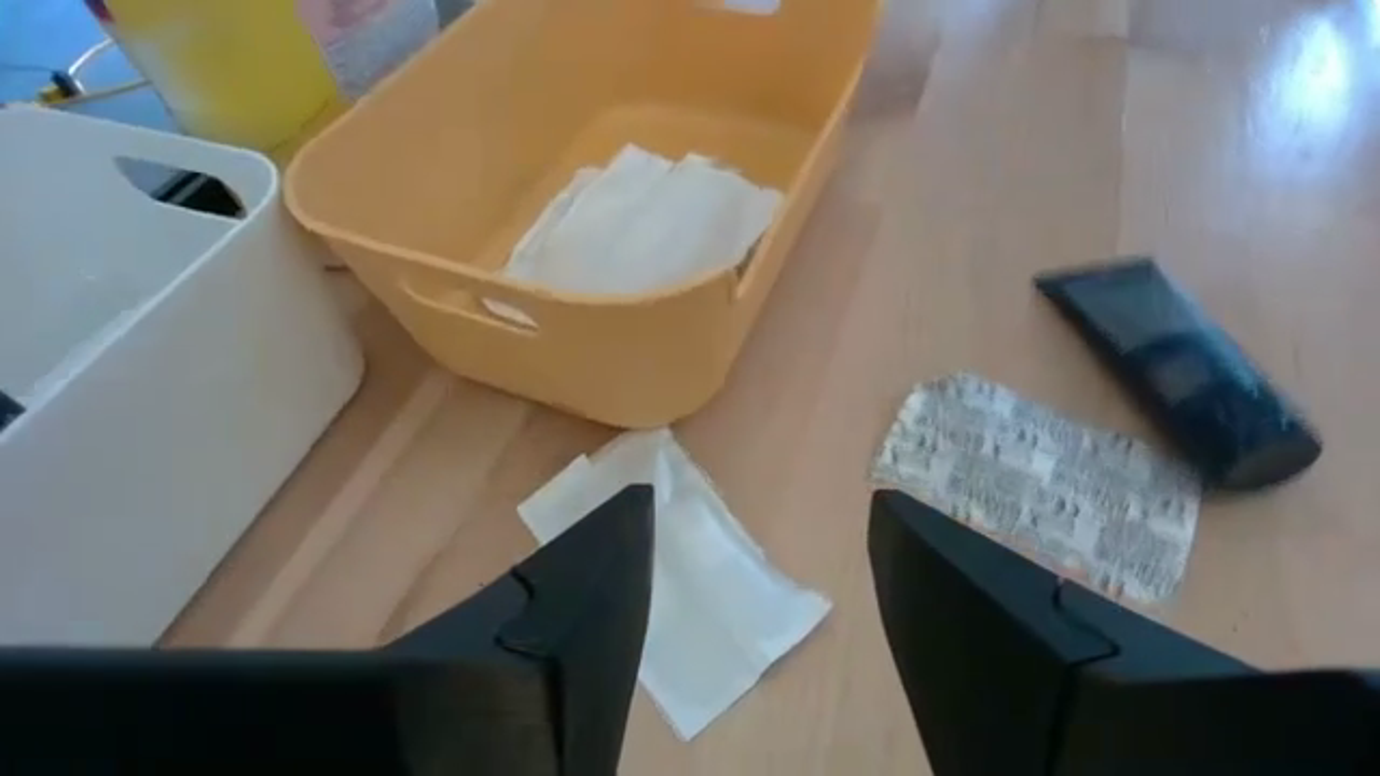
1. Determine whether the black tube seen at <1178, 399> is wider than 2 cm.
yes
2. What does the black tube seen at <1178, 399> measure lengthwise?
9.8 cm
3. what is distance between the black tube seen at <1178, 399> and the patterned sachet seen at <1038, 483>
5.2 cm
